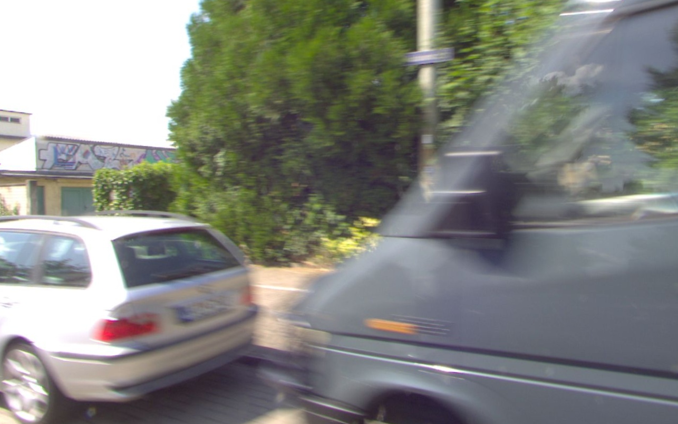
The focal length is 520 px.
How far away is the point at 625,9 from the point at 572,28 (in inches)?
5.6

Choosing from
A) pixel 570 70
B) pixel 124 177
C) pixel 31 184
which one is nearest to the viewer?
pixel 570 70

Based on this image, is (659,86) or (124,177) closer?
(659,86)

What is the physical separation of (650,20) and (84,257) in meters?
3.99

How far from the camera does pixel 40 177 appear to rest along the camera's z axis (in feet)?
81.8

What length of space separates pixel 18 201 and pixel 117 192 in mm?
6946

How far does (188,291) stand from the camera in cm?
380

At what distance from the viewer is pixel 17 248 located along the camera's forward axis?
4.44 metres

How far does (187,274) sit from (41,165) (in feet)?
99.2

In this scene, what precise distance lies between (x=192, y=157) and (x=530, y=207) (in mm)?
11345

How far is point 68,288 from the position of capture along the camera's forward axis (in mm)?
3592

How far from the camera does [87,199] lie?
26.9 meters

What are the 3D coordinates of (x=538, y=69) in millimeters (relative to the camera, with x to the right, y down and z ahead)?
(664, -455, 1698)

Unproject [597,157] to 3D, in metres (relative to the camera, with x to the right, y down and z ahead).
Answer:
(0.78, -0.16, 1.53)

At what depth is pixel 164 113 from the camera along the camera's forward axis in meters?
12.3

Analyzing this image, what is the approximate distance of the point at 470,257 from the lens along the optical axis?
1.65 meters

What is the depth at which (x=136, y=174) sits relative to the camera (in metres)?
17.7

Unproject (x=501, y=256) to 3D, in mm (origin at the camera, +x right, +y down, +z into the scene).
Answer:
(508, 135, 1602)

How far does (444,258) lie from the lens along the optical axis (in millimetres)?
1729

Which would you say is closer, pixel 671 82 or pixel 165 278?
pixel 671 82

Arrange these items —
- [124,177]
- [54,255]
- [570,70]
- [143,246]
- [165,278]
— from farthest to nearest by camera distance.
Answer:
[124,177], [143,246], [54,255], [165,278], [570,70]

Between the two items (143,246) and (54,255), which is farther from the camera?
(143,246)

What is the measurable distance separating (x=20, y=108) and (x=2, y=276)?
54.8m
